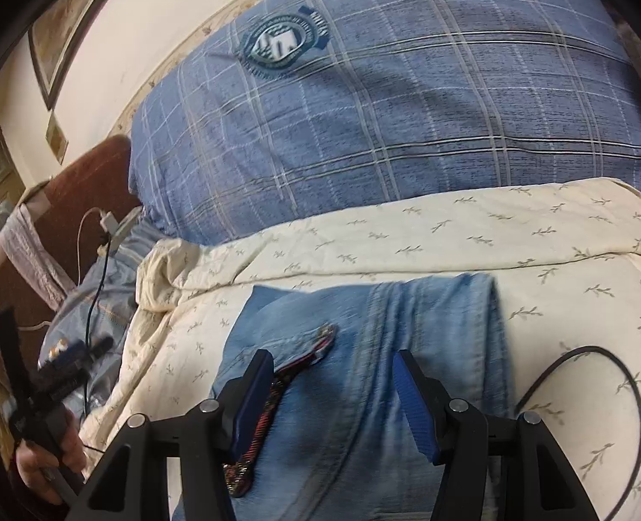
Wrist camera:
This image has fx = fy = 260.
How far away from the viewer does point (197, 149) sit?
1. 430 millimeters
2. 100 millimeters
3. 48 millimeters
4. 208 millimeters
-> 1.
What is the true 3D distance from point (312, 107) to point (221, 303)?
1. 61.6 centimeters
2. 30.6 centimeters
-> 2.
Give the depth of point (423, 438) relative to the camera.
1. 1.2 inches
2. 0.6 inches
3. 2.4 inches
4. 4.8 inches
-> 3.
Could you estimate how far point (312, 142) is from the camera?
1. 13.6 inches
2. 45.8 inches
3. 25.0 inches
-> 1.
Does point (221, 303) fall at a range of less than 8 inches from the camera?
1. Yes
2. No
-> 2.
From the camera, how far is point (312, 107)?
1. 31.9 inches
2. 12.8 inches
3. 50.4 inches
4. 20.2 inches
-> 2.
